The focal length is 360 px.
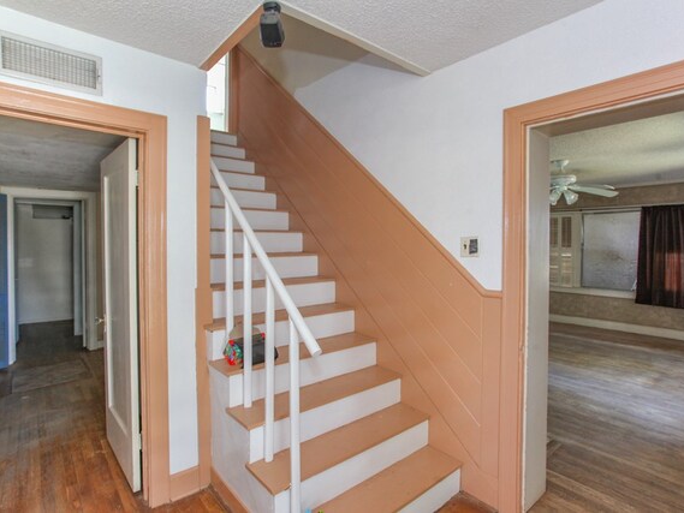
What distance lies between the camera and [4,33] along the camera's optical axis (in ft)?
4.78

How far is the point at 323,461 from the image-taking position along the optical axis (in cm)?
171

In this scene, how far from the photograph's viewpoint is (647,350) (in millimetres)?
4896

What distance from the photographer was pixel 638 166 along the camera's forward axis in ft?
14.6

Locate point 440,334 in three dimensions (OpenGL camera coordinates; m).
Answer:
(0.57, -0.45, -2.08)

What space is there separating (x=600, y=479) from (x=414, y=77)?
2.69 meters

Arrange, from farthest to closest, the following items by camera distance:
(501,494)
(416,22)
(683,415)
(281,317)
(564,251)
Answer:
(564,251), (683,415), (281,317), (501,494), (416,22)

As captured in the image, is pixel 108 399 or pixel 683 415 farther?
pixel 683 415

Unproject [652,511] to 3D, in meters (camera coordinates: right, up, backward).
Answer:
(1.65, -1.36, -1.91)

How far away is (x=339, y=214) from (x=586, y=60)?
170 cm

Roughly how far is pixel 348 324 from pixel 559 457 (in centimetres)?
166

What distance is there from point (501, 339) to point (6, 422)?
3685mm

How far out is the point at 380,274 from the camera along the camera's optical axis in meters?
2.43

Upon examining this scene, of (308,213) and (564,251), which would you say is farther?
(564,251)

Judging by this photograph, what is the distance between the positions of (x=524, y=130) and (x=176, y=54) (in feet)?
5.81

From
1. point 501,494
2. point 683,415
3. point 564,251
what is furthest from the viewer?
point 564,251

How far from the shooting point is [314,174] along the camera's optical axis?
2.99 metres

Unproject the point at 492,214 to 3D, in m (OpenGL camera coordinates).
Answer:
(0.77, 0.22, -1.84)

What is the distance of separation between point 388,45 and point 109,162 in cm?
185

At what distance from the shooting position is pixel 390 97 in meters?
2.37

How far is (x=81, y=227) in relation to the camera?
197 inches

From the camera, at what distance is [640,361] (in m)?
4.44
